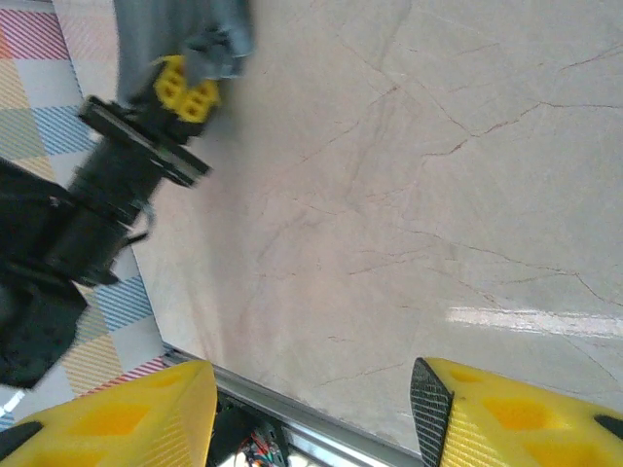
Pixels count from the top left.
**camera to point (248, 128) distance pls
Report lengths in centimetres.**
Its depth is about 35.0 centimetres.

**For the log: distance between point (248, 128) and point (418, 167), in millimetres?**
That's roughly 176 millimetres.

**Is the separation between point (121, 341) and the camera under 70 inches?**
yes

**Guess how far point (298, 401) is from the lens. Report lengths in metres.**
0.428 metres or so.

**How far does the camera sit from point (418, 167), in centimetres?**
Maybe 23.7 centimetres.

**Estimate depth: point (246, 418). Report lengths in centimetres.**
The camera is 52.5 centimetres from point (246, 418).

